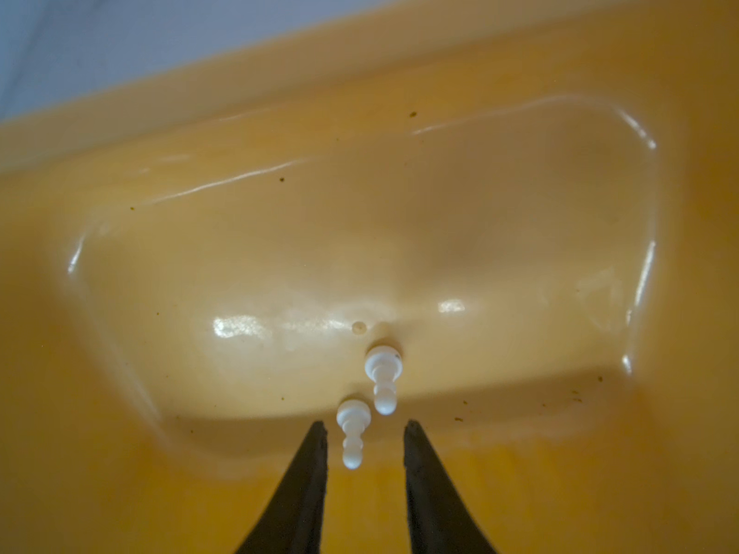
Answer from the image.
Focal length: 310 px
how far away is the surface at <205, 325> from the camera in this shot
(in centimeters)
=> ~13 centimeters
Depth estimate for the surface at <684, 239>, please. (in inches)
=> ~4 inches
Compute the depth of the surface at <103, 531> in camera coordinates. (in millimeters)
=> ~126 millimeters
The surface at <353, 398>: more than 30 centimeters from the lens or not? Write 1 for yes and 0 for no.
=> 0
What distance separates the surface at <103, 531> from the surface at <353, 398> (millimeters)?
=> ~109 millimeters
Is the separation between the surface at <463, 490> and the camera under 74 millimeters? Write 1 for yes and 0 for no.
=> 0
